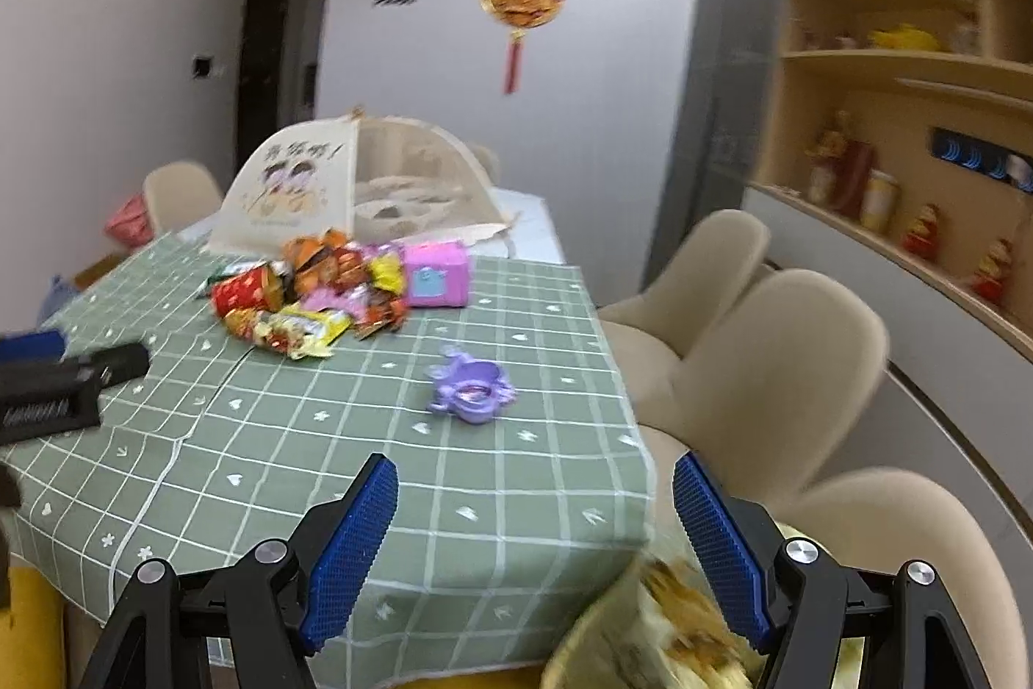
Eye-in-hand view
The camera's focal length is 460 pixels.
Query: Give me the depth of the green checked tablecloth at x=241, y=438. (in centimetres) Return JSON.
Result: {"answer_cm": 34.6}
Query: open gripper how much for the pink box in centimetres? Return JSON.
Result: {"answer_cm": 8.8}
Query: At what distance from the camera does the purple wrapper appear in centimetres? Return JSON.
Result: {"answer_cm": 54.0}
Query: Tell me how far it is between the pink box at x=436, y=275 and the yellow-green trash bag at x=652, y=681. (in centimetres) Return JSON.
Result: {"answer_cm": 51.6}
